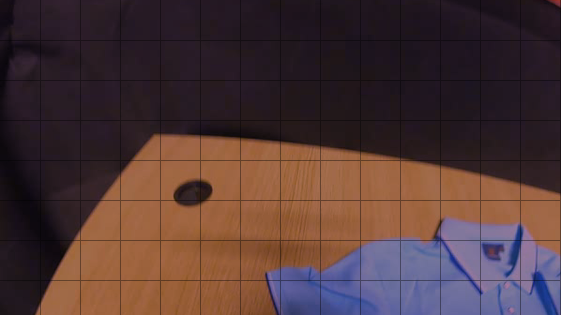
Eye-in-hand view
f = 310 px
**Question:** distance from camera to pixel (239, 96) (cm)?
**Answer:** 45.2 centimetres

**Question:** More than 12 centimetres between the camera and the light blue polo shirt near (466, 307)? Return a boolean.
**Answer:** True

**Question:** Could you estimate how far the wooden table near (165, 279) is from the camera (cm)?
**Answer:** 29.3 centimetres

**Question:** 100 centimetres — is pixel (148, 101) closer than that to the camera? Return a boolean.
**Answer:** True

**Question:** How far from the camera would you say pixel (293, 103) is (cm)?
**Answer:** 44.6 centimetres

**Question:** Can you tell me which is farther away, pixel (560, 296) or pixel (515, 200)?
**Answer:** Pixel (515, 200)

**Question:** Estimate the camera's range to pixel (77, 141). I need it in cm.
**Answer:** 45.9 centimetres

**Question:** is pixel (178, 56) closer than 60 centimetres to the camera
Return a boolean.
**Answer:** True

